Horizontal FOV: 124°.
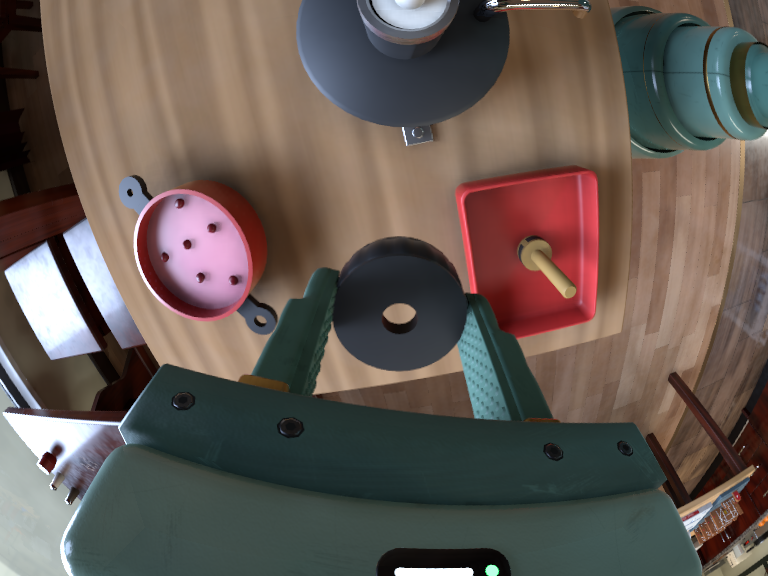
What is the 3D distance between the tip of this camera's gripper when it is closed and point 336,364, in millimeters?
272

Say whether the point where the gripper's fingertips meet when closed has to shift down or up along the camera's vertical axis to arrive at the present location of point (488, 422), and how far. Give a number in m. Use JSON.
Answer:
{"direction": "down", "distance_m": 0.021}

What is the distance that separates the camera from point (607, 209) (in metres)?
0.310

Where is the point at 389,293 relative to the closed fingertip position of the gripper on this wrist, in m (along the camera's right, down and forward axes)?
(-0.004, -0.004, -0.018)

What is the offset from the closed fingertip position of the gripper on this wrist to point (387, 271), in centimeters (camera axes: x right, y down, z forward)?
(-0.5, -1.2, -2.2)

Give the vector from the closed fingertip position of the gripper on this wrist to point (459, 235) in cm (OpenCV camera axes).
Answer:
(6.5, -5.6, 17.7)

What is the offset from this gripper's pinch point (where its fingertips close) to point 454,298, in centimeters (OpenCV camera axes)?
(2.1, -0.2, -1.8)

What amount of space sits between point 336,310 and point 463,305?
0.164 feet

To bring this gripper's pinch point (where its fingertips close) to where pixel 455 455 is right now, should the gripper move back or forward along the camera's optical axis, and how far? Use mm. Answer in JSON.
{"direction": "back", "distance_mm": 96}

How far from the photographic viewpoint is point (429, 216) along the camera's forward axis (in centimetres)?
32.2

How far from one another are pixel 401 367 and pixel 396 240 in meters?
0.054

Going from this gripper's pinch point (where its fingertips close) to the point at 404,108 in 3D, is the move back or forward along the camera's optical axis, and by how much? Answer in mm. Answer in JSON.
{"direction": "forward", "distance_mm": 27}

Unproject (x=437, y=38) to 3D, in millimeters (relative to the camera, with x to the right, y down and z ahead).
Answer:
(25, -117, 136)

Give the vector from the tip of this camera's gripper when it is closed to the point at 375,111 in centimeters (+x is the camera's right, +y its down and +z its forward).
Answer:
(-1.1, -10.4, 2.8)

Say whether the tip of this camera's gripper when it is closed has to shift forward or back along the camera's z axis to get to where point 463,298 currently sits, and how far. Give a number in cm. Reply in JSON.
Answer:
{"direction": "back", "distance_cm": 1.8}

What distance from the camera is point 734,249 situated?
111.6cm

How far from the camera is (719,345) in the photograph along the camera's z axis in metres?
1.379

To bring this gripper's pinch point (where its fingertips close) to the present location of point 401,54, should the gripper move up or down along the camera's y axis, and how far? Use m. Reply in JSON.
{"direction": "up", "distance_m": 0.125}

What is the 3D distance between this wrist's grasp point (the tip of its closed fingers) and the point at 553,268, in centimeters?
18.3

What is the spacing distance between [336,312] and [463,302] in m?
0.050
